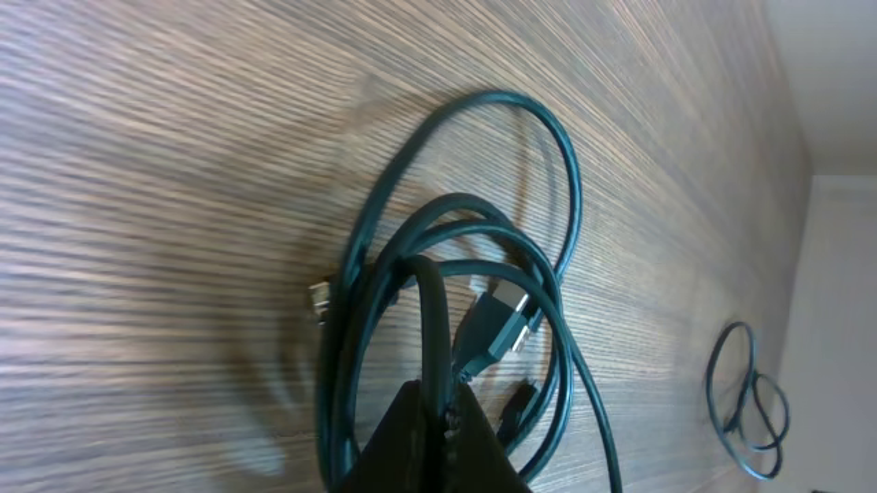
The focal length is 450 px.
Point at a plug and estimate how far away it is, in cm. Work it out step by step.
Location: (491, 330)
Opposite edges: (468, 311), (507, 350)
Span in pixels = sqrt((507 - 468)^2 + (350 - 311)^2) = 55 px
Physical span ≈ 2.3 cm
Distance from the camera = focal length * physical span / span in pixels = 450 * 2.3 / 55 = 18.8 cm
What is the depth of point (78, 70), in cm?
9.4
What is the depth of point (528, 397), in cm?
22.1
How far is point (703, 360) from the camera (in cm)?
44.1
